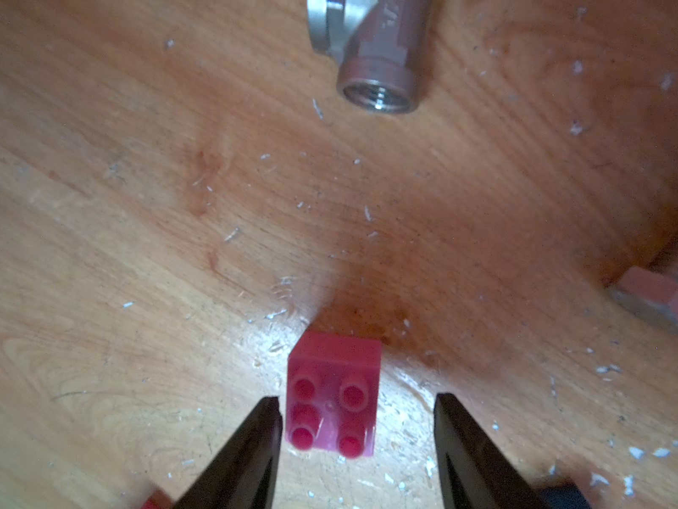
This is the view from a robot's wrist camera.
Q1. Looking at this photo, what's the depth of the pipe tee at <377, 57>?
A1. 3.1in

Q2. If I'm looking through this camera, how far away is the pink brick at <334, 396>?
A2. 3.7in

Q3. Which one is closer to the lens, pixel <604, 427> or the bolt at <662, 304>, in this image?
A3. The bolt at <662, 304>

